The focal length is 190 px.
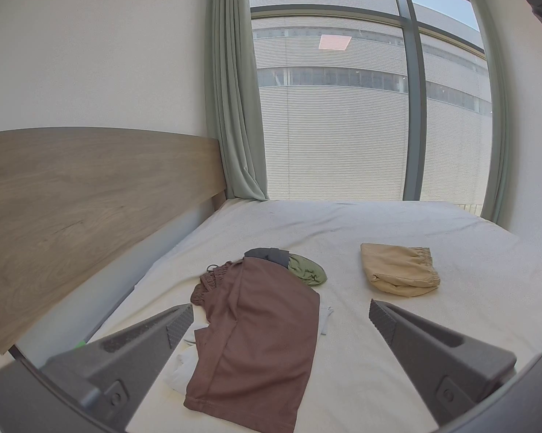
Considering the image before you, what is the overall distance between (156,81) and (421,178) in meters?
1.925

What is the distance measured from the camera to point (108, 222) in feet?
1.477

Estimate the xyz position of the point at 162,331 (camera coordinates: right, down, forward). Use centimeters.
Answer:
(-4.6, 4.8, 6.6)

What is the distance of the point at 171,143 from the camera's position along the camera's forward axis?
2.539ft

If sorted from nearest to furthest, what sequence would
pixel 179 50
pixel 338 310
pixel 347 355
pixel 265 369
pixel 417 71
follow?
pixel 265 369, pixel 347 355, pixel 338 310, pixel 179 50, pixel 417 71

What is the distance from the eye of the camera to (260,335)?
1.094 feet

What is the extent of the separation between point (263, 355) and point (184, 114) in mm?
1127

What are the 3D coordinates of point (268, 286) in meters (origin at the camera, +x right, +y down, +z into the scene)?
(-0.007, 0.173, 0.454)

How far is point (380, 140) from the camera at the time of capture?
137.2cm

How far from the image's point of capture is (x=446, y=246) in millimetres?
635

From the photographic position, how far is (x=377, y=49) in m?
1.105

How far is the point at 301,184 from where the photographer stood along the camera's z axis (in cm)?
151.4

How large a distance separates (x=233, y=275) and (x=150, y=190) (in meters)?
0.468

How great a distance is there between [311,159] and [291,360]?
1396 millimetres

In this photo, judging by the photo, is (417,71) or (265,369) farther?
(417,71)

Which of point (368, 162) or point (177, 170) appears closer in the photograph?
point (177, 170)

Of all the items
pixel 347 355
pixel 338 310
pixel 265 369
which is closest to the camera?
pixel 265 369

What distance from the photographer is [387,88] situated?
1217 mm

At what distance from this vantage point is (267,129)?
1.389m

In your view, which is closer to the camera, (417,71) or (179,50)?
(179,50)

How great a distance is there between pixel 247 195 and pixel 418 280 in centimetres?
117.1

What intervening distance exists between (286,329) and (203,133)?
3.936 feet

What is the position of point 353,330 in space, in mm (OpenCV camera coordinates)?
(184, 259, 367)
